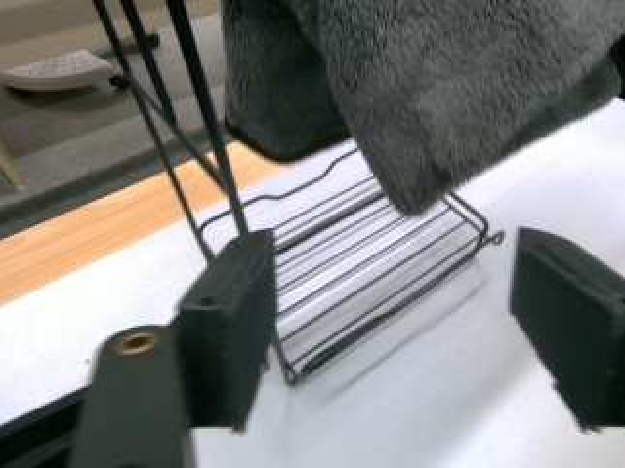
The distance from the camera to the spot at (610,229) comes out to 385 mm.
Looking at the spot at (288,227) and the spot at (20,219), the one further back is the spot at (20,219).
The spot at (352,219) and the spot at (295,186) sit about 73 mm from each other.
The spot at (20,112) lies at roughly 1596 mm from the camera.
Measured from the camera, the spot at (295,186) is 437 mm away.
